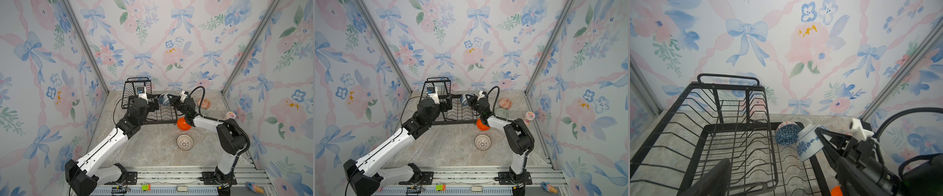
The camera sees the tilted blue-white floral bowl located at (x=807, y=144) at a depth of 264 mm.
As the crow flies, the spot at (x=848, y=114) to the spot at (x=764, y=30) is 718 mm.
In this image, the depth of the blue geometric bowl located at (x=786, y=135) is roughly 464 mm.
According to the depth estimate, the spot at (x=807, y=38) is 444 mm from the camera.
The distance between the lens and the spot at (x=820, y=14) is 403 mm.
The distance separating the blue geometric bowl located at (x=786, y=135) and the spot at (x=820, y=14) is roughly 458 mm.
